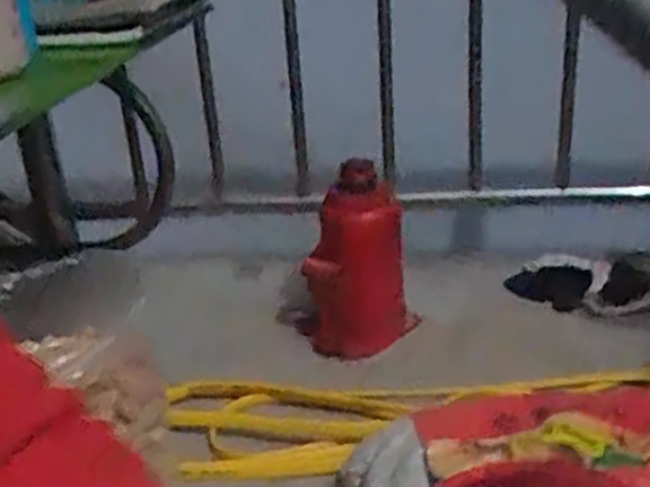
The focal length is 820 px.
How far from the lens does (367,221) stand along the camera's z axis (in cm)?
103.5

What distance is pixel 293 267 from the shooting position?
1.117 meters

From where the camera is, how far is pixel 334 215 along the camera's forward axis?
1098 mm

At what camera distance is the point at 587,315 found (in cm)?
110.0

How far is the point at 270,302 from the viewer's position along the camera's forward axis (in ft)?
3.808

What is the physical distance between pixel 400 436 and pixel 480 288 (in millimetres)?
522

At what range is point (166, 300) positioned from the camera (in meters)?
1.247

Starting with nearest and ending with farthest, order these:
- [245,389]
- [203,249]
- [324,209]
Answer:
1. [245,389]
2. [324,209]
3. [203,249]

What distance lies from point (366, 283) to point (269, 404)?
0.224 m

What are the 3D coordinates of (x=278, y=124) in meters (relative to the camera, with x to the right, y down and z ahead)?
(-0.074, -0.187, 1.281)

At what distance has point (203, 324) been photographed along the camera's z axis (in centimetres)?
122.5

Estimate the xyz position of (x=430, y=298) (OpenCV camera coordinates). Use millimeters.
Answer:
(160, 83, 1243)

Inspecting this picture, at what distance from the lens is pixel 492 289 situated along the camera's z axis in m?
1.198

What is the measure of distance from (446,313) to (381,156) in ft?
0.859

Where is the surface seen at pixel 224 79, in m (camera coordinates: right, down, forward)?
(-0.179, -0.291, 1.442)

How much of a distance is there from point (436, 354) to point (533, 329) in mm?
144

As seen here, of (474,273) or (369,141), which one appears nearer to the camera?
(369,141)

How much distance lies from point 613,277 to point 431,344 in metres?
0.272

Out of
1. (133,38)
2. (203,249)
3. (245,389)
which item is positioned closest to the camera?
(133,38)

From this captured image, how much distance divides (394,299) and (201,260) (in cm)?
31.9

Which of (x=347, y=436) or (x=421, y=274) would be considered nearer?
(x=347, y=436)

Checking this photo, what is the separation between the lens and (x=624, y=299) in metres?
1.127

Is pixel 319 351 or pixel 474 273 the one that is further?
pixel 474 273
